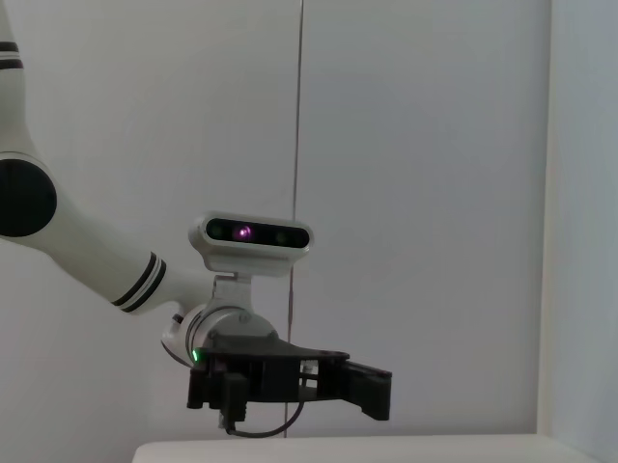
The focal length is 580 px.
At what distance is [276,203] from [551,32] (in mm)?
488

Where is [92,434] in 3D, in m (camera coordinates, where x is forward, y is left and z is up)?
(0.765, 0.289, -0.261)

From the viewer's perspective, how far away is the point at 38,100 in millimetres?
748

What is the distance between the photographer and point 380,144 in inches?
32.82

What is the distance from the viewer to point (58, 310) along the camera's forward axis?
2.474 feet

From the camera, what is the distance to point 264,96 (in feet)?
2.626

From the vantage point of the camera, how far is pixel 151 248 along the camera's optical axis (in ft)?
2.535

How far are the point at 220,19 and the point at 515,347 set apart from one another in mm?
631

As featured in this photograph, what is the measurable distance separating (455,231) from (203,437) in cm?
45.7

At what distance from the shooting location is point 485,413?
87.3 cm

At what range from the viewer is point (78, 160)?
2.480 ft

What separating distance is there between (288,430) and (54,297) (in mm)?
358

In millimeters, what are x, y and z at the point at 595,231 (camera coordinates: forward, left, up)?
(795, -377, 2)

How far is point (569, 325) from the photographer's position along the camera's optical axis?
83.3cm

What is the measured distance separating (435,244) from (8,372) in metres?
0.595

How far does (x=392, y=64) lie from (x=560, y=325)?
1.465 ft

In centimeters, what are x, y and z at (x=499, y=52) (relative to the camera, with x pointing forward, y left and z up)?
(86.7, -27.1, 26.7)

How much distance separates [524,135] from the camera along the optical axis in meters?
0.876
